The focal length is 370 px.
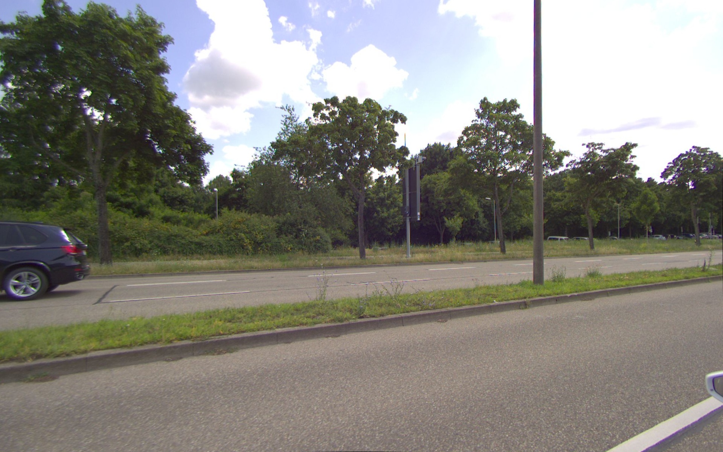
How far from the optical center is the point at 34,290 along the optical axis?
9.56 m

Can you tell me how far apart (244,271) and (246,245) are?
7.93m

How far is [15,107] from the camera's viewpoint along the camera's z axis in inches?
587

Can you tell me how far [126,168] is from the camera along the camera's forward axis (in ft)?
62.3

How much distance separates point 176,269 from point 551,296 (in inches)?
544

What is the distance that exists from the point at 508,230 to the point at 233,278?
197ft

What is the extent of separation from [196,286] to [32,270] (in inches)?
138

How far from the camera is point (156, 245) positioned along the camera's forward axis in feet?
68.9

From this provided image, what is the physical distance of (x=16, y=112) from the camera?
14.8 m

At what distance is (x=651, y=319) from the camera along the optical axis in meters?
6.33

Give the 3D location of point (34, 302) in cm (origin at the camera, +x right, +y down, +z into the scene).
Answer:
(-680, 145, 764)

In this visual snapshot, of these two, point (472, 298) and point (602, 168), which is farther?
point (602, 168)

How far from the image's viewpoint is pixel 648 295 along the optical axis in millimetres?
8749

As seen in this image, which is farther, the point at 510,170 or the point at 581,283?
the point at 510,170

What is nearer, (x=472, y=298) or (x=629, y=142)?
(x=472, y=298)

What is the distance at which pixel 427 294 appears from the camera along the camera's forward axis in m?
6.90

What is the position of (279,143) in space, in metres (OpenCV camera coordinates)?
(-4.65, -4.51, 20.37)

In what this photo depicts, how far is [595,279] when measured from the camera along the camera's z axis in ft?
31.6

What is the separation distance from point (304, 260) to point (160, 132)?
27.2 feet

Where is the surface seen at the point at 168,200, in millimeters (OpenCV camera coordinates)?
(-20418, -2864, 38740)

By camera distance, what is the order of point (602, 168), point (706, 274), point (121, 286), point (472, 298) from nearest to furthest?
point (472, 298) → point (121, 286) → point (706, 274) → point (602, 168)

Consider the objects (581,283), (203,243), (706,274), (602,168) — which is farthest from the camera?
(602,168)

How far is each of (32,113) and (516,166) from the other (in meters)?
27.5
